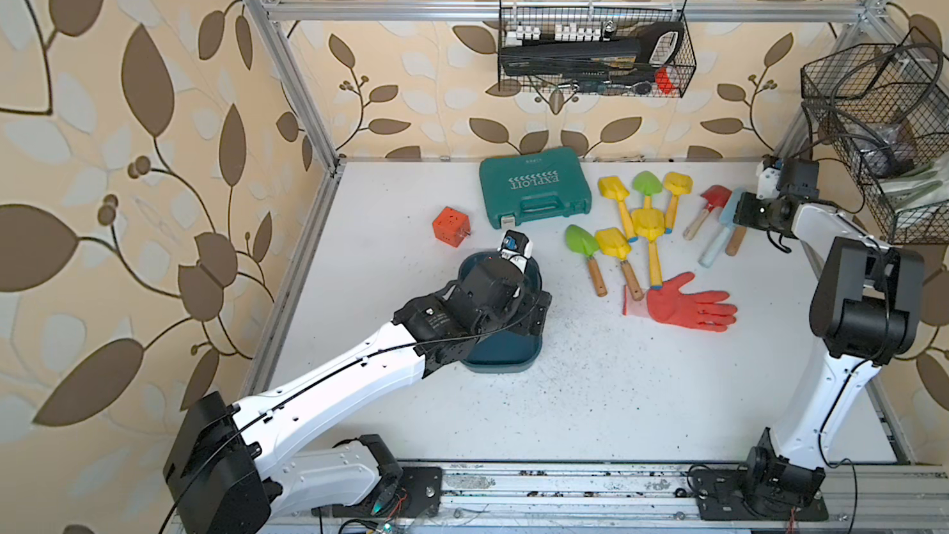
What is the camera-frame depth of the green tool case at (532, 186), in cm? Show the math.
Real span ~ 25.0 cm
Opposite edges: (482, 194), (583, 177)
Apparent span = sqrt((583 - 482)**2 + (194 - 177)**2) = 102 px
Focal length ~ 470 px
Distance from the camera = focal length * real span / apparent span = 470 * 25.0 / 102 = 115.2 cm
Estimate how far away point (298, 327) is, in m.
0.96
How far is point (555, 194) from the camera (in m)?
1.09
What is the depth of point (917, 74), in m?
0.79
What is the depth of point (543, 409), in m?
0.84
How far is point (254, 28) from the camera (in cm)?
94.8
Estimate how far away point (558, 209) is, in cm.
109.5
